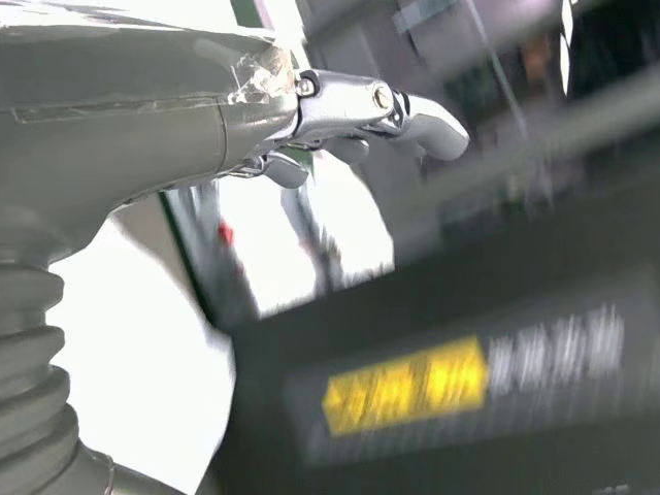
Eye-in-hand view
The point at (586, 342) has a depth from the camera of 19 centimetres.
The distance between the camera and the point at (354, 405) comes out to 25 centimetres.
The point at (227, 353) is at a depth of 29 centimetres.
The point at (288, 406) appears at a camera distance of 27 centimetres.
